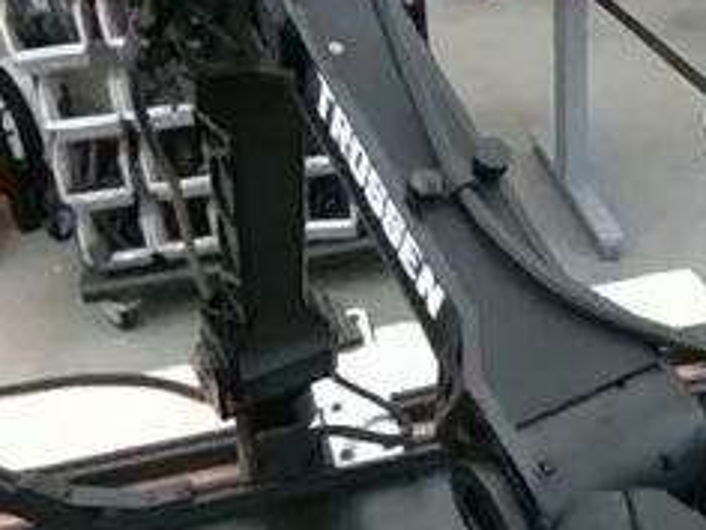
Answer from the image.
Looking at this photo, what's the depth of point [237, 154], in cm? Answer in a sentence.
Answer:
As far as I can tell, point [237, 154] is 48.7 centimetres from the camera.
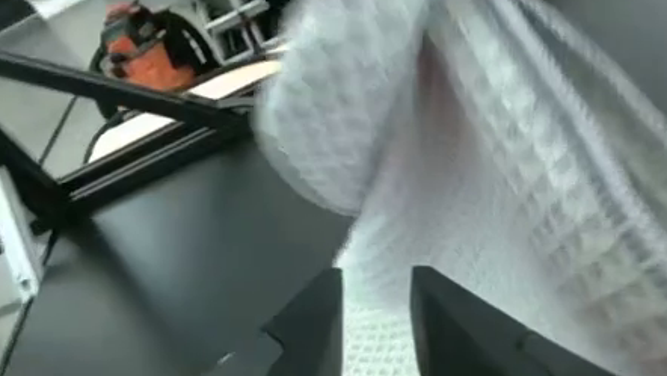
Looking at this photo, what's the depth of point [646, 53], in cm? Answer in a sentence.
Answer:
As far as I can tell, point [646, 53] is 37.9 centimetres from the camera.
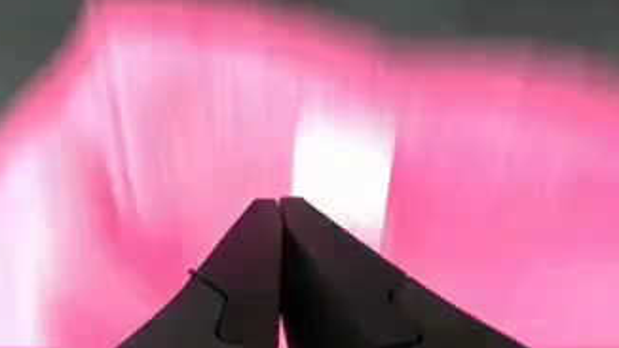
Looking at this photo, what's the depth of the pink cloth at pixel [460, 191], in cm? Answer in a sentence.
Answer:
As far as I can tell, the pink cloth at pixel [460, 191] is 14.0 centimetres from the camera.
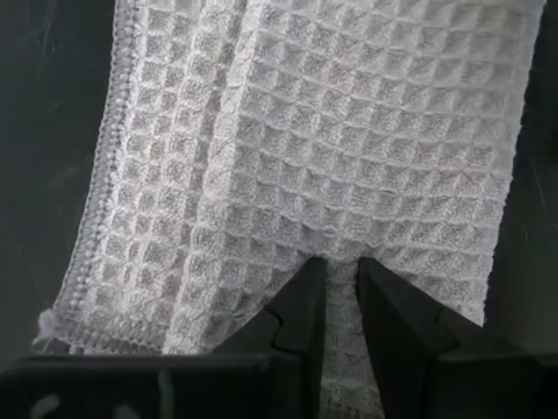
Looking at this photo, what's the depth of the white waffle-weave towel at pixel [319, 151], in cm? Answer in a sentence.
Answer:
As far as I can tell, the white waffle-weave towel at pixel [319, 151] is 9.9 centimetres from the camera.
